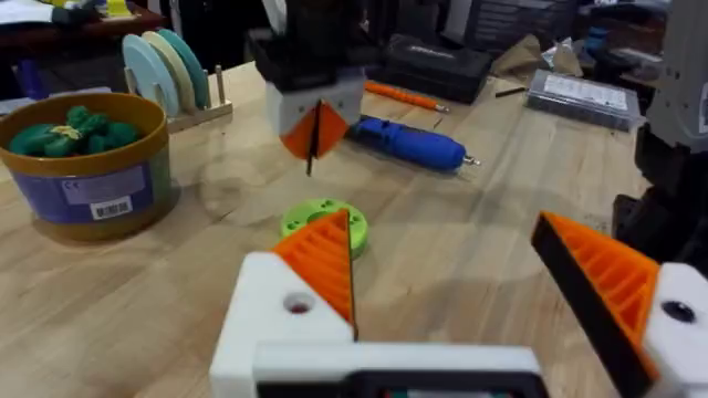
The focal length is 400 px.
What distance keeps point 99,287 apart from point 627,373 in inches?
14.65

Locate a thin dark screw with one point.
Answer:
(308,161)

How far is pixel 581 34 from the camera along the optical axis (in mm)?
1347

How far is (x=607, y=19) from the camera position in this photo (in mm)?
1316

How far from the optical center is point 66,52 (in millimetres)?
1439

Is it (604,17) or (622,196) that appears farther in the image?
(604,17)

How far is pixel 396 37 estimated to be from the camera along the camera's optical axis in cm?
87.8

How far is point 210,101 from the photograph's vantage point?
0.608 m

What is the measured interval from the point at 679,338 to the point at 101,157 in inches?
14.90

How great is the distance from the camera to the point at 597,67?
3.928ft

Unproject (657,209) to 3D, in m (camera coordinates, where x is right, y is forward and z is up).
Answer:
(0.296, 0.389, -0.006)

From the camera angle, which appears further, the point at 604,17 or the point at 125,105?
the point at 604,17

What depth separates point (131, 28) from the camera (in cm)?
137.1

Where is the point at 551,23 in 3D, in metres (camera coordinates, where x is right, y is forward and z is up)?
(0.638, 1.281, 0.571)

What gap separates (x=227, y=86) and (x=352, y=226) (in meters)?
0.448

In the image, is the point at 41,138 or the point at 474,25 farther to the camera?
the point at 474,25

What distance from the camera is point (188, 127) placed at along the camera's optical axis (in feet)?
1.923

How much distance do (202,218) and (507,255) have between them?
1.074 ft
